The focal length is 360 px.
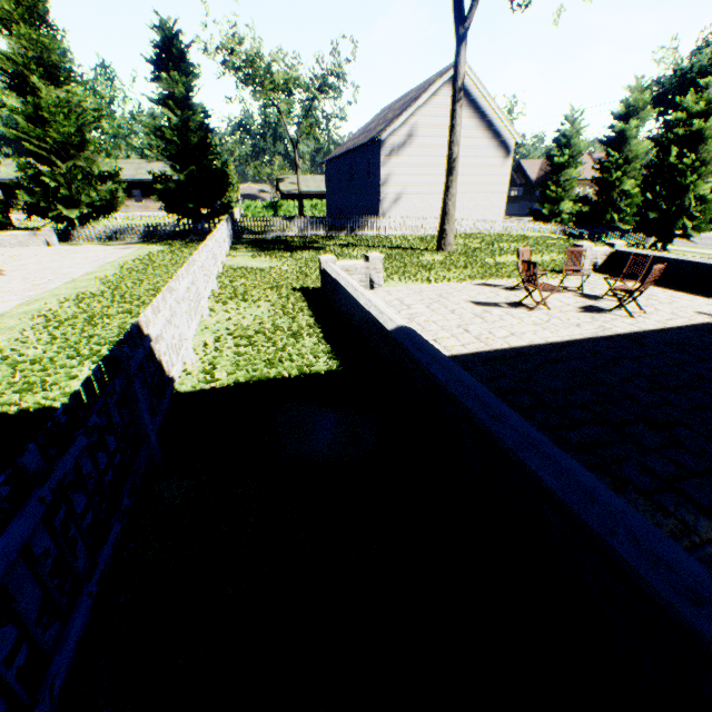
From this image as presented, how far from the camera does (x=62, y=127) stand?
66.0ft

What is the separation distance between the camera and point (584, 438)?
4.03m

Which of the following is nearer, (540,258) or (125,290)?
(125,290)

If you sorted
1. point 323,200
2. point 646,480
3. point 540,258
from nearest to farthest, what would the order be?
point 646,480 → point 540,258 → point 323,200

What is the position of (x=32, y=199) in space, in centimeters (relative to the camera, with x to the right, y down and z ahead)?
(-1932, -934, 2128)

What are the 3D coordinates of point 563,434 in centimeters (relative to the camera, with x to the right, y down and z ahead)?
(239, 90, 411)

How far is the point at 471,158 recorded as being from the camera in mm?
25484

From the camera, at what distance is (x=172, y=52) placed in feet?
68.9

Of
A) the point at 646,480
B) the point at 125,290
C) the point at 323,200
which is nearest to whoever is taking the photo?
the point at 646,480

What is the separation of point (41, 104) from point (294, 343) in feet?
80.5

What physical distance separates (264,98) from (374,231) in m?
23.8

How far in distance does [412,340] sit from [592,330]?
4806 mm

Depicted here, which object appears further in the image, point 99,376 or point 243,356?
point 243,356

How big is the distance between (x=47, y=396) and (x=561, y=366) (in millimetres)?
7715

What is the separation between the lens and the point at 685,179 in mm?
23312

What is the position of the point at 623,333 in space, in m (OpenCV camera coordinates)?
(5.28, -0.45, 7.03)

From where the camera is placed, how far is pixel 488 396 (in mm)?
3254

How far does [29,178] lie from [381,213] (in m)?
21.1

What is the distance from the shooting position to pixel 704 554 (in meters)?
2.73

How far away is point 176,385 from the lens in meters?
5.37

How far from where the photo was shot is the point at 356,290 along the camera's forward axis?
6957 millimetres

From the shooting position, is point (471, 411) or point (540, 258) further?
point (540, 258)

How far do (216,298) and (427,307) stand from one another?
18.5 ft
